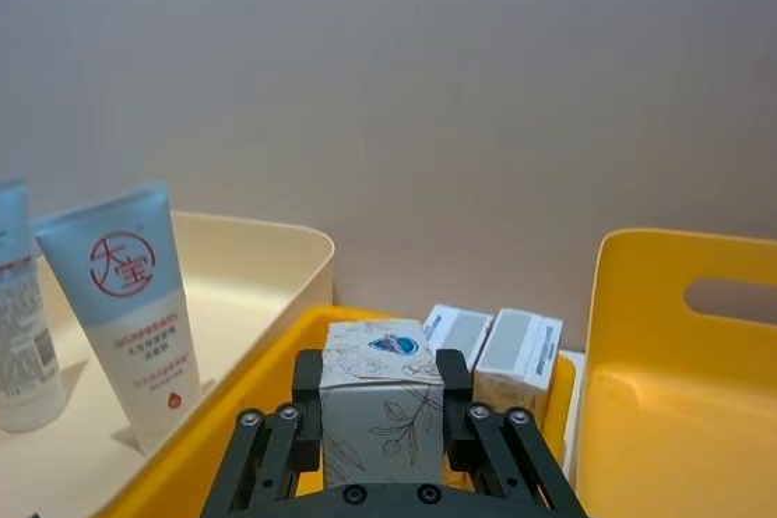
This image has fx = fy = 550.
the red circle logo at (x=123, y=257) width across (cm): 3.6
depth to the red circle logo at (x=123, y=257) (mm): 318
